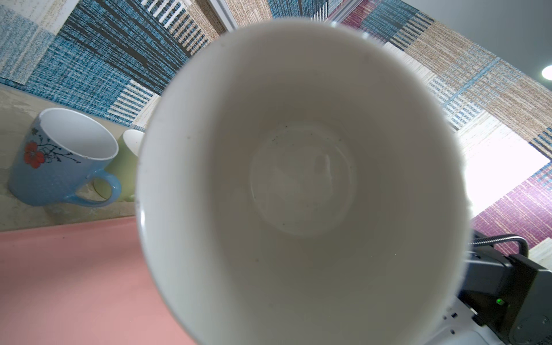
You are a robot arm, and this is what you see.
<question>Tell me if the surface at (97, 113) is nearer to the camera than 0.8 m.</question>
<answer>Yes</answer>
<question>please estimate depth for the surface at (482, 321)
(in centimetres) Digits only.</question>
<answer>26.7</answer>
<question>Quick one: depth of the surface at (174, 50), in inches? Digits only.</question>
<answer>19.7</answer>
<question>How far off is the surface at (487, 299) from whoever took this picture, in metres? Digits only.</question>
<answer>0.259</answer>
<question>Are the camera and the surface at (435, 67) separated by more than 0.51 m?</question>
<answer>Yes</answer>
